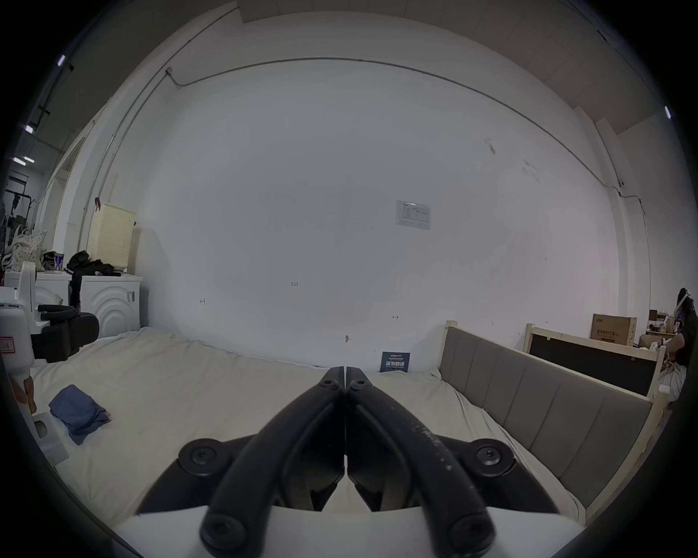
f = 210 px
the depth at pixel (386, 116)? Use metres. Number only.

1.218

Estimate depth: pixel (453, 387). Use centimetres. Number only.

85.6

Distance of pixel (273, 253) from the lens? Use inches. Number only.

46.1

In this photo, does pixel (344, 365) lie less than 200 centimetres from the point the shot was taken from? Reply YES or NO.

YES.

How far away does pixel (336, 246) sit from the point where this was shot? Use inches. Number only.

46.6

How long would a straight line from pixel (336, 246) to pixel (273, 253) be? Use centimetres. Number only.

37.6

